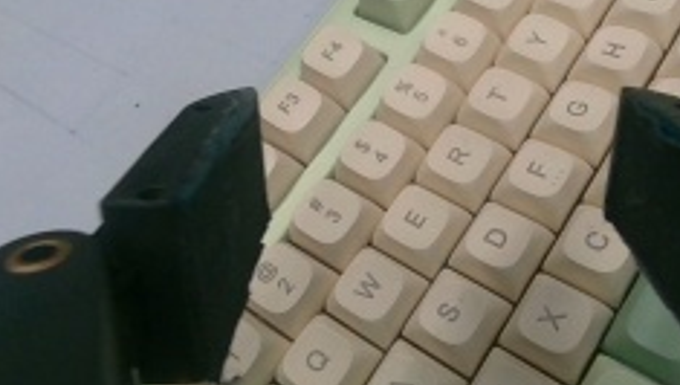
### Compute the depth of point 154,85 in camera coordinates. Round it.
Its depth is about 10in.

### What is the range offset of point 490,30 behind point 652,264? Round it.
About 3in.

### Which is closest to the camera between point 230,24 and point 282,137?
I'd say point 282,137.

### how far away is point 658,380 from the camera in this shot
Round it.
That's 5in.

